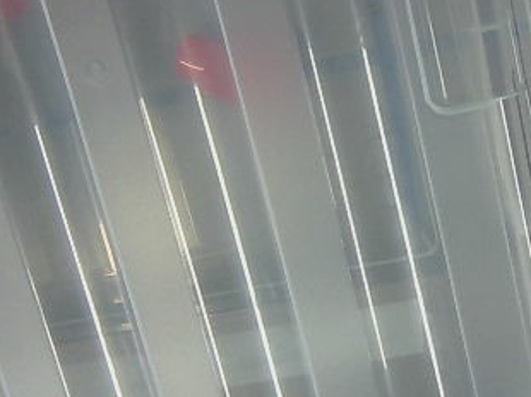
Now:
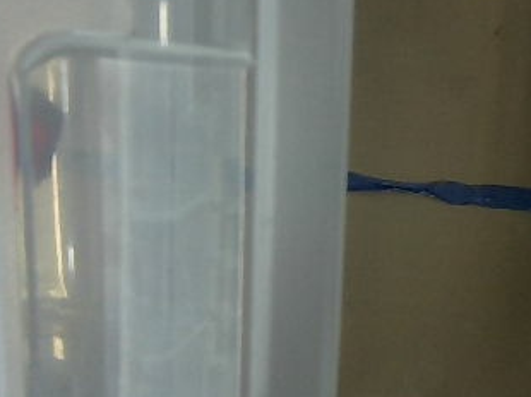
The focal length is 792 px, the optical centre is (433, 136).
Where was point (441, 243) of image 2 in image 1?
out of view
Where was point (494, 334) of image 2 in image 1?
out of view
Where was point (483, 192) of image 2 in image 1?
out of view
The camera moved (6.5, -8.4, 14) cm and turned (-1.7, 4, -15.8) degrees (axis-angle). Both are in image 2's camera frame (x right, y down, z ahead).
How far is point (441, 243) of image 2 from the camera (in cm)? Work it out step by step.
In image 1: out of view, so can't triangulate
Depth by eye ~ 32.6 cm
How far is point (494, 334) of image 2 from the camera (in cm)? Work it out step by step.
In image 1: out of view, so can't triangulate
Depth by eye ~ 33.5 cm
